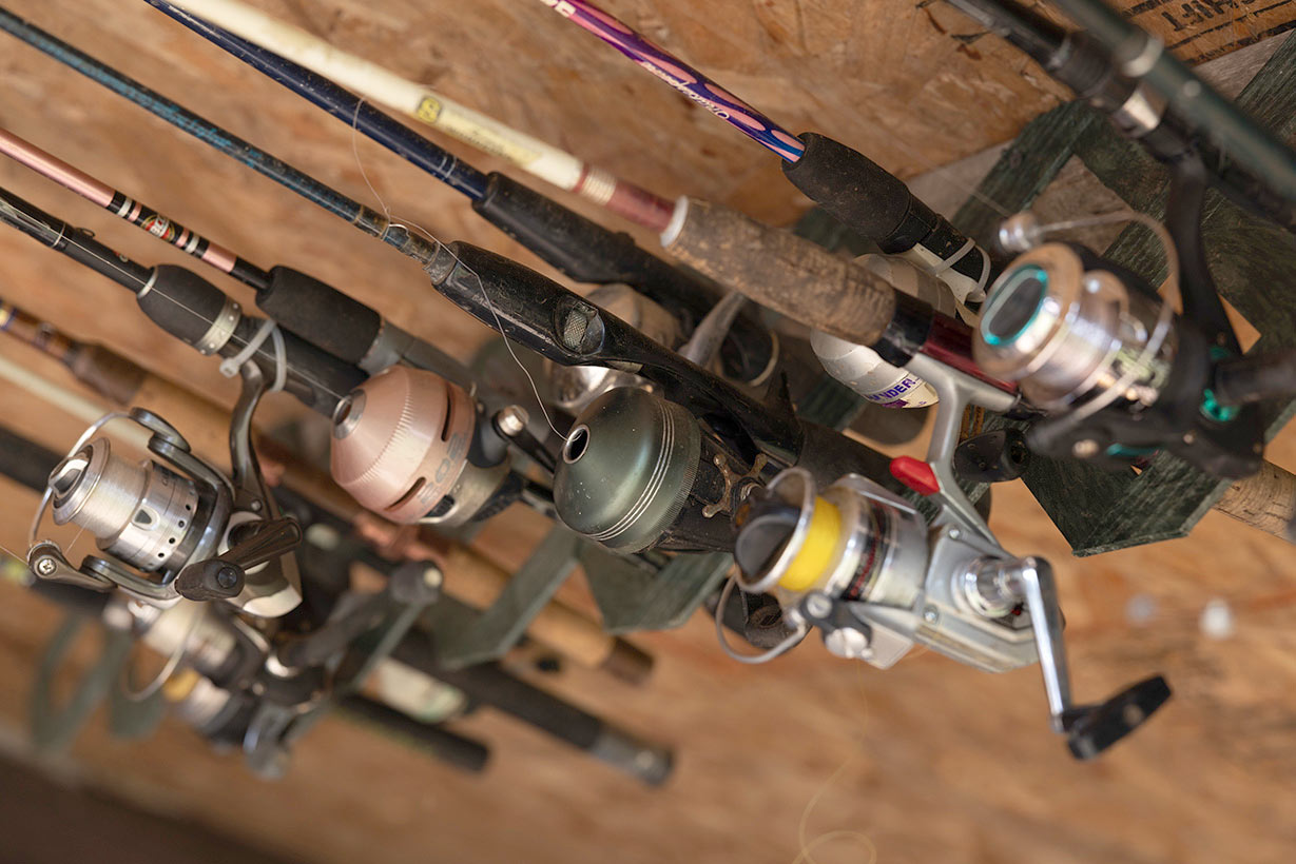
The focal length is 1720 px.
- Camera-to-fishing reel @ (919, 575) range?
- The fishing reel @ (919, 575) sits about 506 mm away.
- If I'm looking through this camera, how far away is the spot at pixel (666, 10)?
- Close to 605 mm.
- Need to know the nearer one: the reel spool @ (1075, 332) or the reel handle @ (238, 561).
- The reel spool is closer to the camera.
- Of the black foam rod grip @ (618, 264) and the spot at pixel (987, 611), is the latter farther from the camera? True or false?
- false
